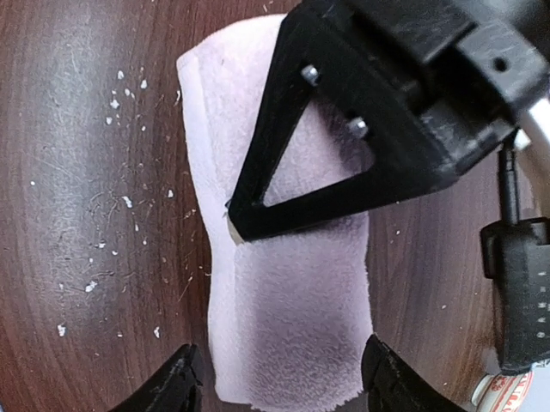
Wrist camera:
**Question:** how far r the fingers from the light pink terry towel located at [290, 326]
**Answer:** It measures 15 millimetres.

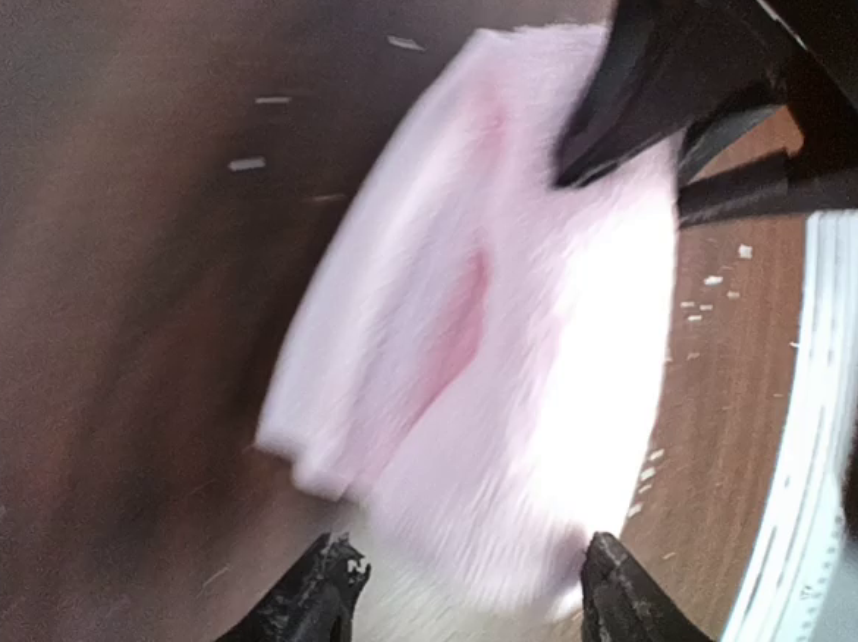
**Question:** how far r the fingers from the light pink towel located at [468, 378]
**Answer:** It measures 39 millimetres.

